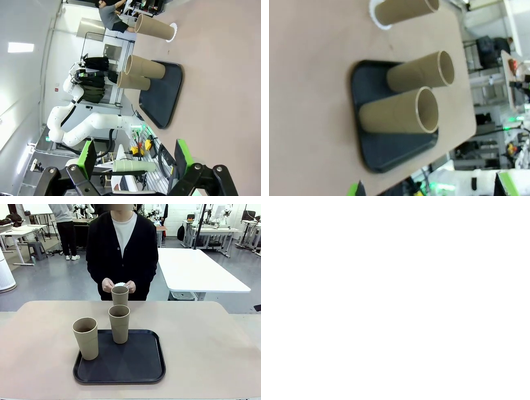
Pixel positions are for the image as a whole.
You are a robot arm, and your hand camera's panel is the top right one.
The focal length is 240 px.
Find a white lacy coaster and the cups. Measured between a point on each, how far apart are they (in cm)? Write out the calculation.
White lacy coaster: at (373, 4), depth: about 61.0 cm
Cups: at (398, 113), depth: about 43.6 cm
Difference in the image plane: about 29.0 cm
Depth difference = 61.0 - 43.6 = 17.4 cm
Total distance = sqrt(difference in the image plane^2 + depth difference^2) = sqrt(29.0^2 + 17.4^2) = 33.8 cm
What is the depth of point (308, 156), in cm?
39.0
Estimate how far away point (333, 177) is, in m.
0.43
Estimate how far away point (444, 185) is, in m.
0.97
